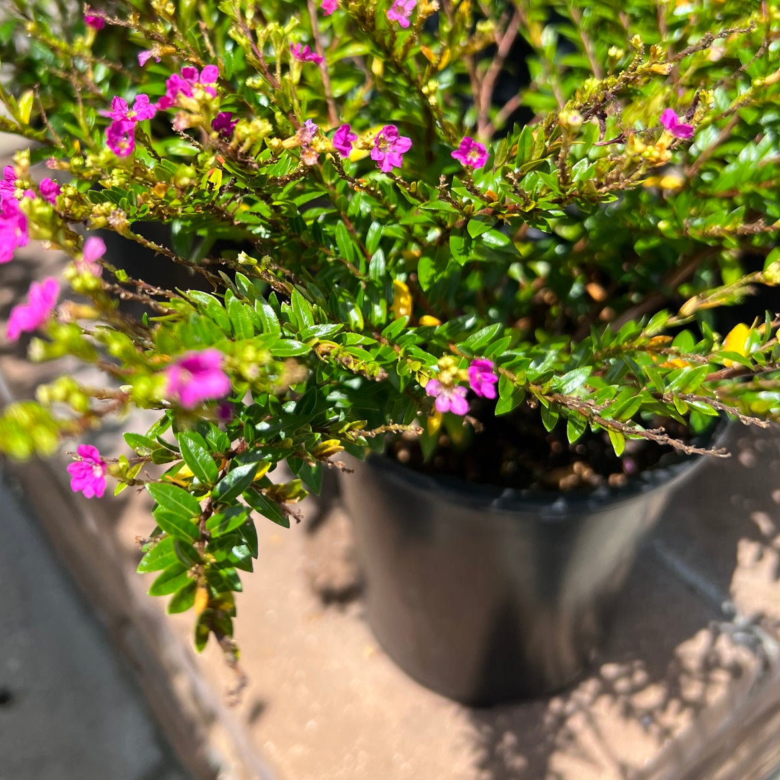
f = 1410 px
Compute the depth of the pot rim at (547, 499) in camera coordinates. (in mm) 600 mm
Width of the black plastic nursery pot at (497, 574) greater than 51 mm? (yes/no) yes
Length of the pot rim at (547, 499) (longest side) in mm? 149 mm
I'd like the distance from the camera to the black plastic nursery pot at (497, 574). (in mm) 643 mm
